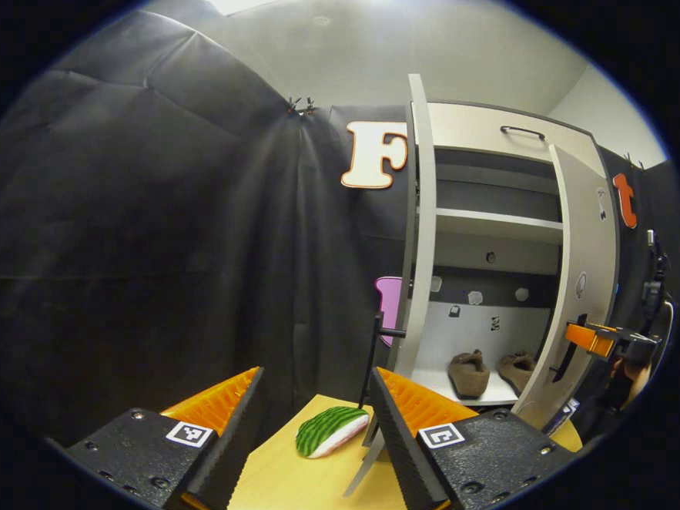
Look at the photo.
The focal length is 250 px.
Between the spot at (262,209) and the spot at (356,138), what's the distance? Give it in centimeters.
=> About 49.2 centimeters
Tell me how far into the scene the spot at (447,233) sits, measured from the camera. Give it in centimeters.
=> About 67.9 centimeters
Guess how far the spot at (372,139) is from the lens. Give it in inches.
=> About 32.8 inches
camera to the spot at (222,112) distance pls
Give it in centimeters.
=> About 49.2 centimeters
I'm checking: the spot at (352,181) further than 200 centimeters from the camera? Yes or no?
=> No
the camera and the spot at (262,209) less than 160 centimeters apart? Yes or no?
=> Yes
